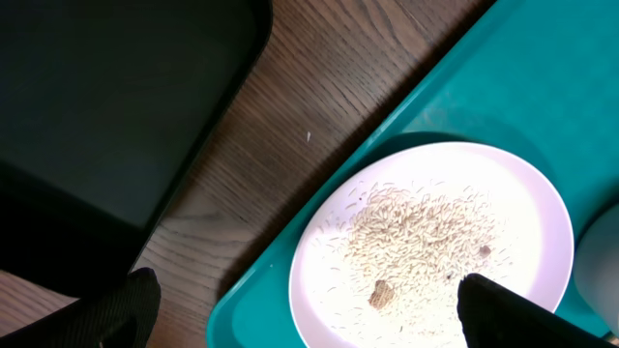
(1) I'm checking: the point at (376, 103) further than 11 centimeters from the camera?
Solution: Yes.
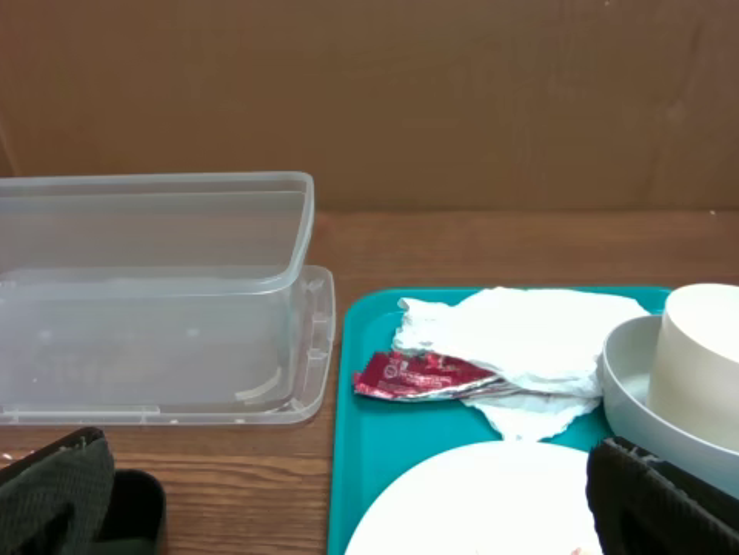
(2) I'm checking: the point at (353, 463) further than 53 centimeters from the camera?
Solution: No.
